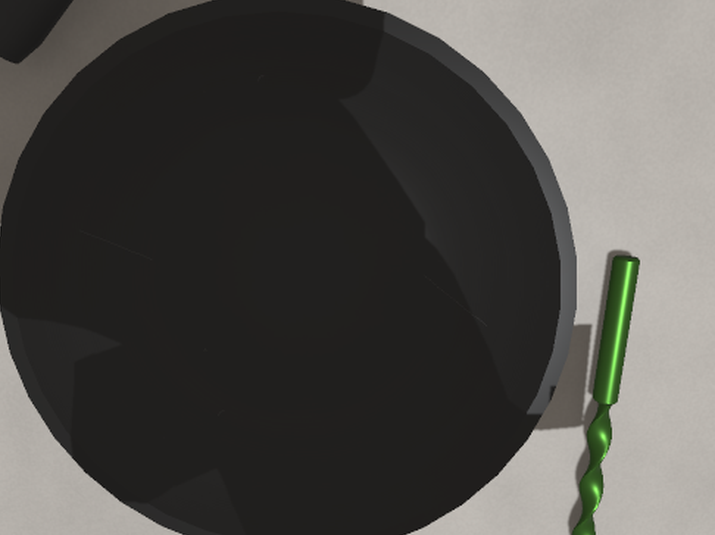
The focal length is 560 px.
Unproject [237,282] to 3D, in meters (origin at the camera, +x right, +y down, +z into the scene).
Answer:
(-0.027, 0.004, 0.126)

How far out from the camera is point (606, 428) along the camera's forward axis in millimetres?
133

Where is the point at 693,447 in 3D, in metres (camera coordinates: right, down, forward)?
(0.083, 0.045, 0.138)

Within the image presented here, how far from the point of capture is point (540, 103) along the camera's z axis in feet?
0.40

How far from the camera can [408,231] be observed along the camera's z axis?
0.405 feet

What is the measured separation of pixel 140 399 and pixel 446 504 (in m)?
0.07

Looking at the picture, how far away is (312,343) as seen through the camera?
129 millimetres

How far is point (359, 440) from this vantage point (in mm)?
128

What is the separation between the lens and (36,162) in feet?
0.33

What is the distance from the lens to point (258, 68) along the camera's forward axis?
107 millimetres

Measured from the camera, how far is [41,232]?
0.351 ft

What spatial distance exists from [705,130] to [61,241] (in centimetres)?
13.7

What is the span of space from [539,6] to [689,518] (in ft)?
0.42
